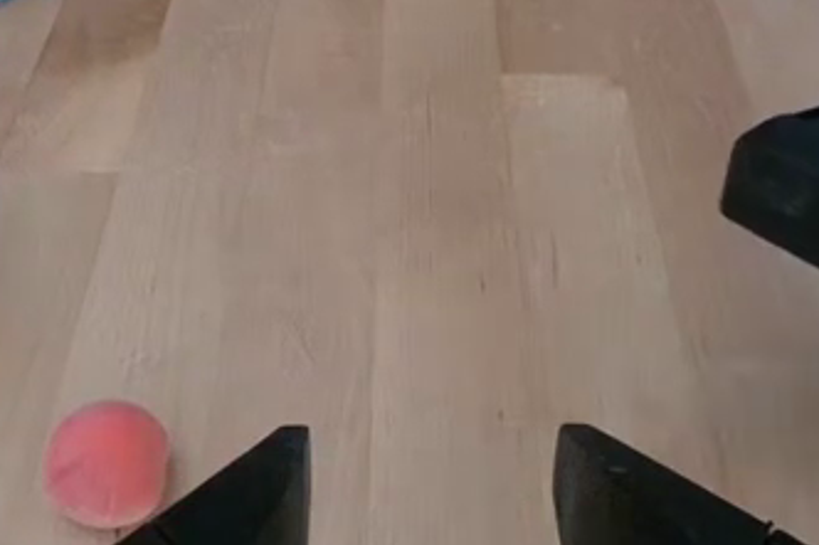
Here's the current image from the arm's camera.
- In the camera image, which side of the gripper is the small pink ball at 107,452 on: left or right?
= left
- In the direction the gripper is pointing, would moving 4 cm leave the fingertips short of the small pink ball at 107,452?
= Yes.
